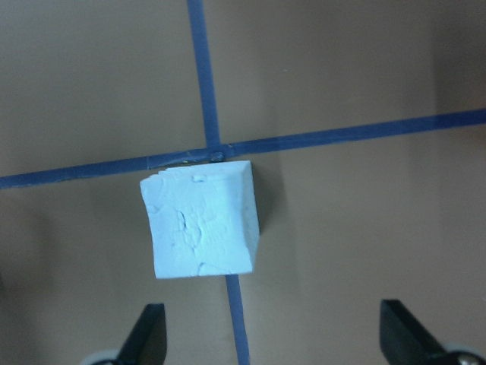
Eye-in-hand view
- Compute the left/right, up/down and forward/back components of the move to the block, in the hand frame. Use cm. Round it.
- Left: 4 centimetres; up: 4 centimetres; forward: 4 centimetres.
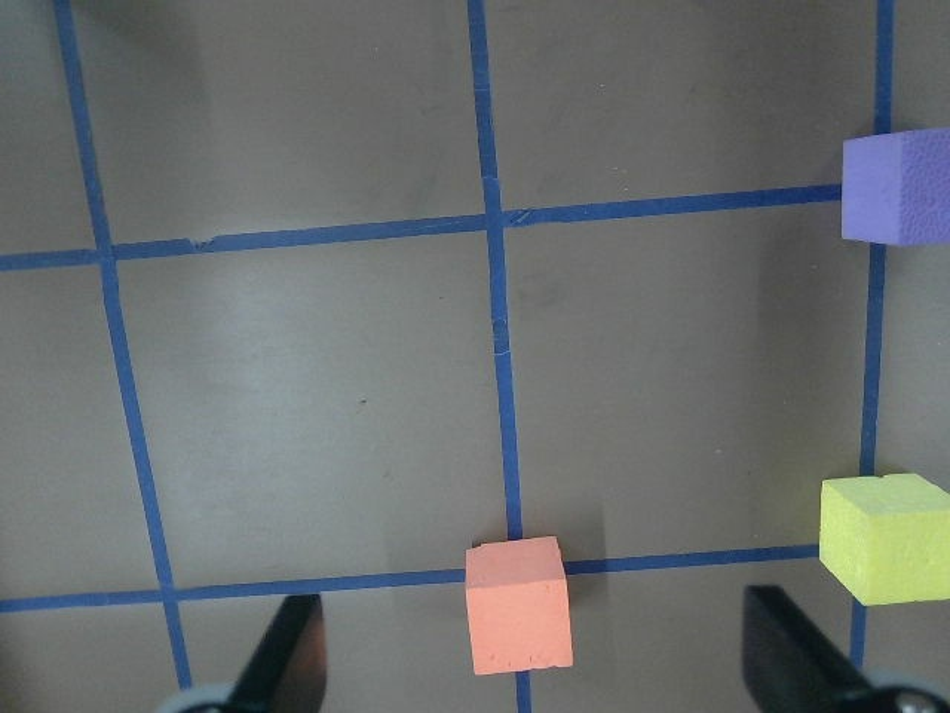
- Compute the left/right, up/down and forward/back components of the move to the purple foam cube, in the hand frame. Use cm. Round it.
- Right: 21 centimetres; up: 13 centimetres; forward: 22 centimetres.
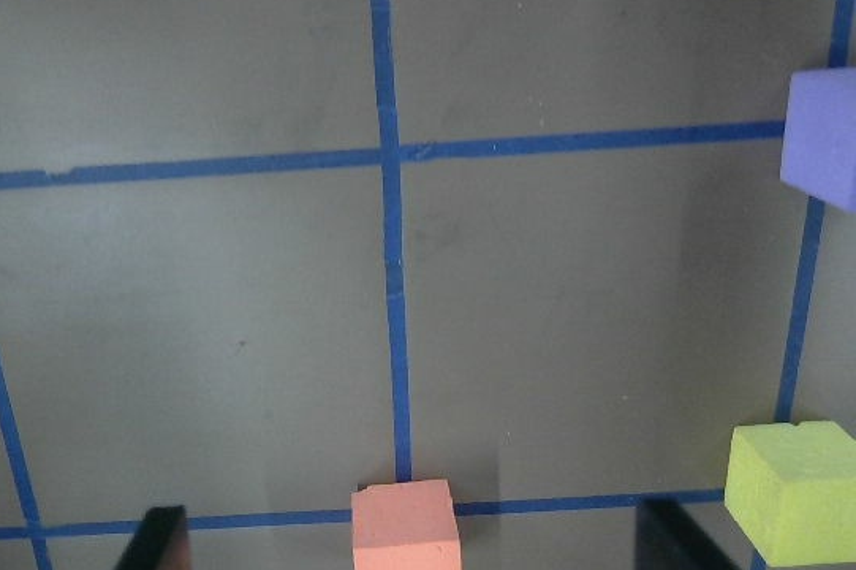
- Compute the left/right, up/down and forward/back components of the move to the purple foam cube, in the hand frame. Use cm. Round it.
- Right: 22 centimetres; up: 9 centimetres; forward: 22 centimetres.
